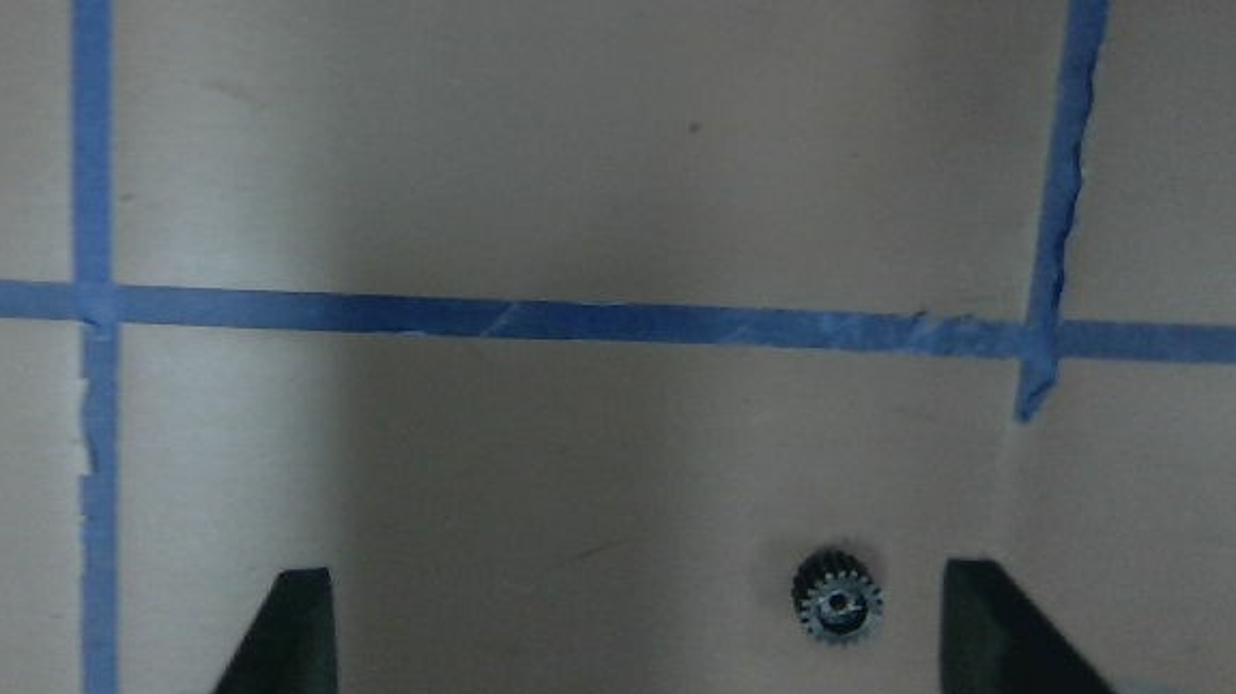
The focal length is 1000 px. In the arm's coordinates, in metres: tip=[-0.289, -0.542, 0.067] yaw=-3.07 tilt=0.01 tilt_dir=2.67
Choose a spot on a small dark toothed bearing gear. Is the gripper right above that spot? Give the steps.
Small dark toothed bearing gear: at (837, 598)
Going straight down, the gripper lands at: (601, 403)
Gap right in the image ≈ 0.061 m
Gap up in the image ≈ -0.054 m
Image right, in the arm's axes = (cos(yaw), sin(yaw)) = (cos(-3.07), sin(-3.07)) = (-0.997, -0.072)
Image up, in the arm's axes = (-sin(yaw), cos(yaw)) = (0.072, -0.997)
Move = gap right × image right + gap up × image up = 0.061 × (-0.997, -0.072) + (-0.054) × (0.072, -0.997) = (-0.065, 0.049) m
Goal = tip + move = (-0.289, -0.542) + (-0.065, 0.049) = (-0.354, -0.493) m
Distance to move = √((-0.065)² + 0.049²) = 0.081 m
Lined up (within 0.02 m)? 0.081 ≥ 0.02, so no
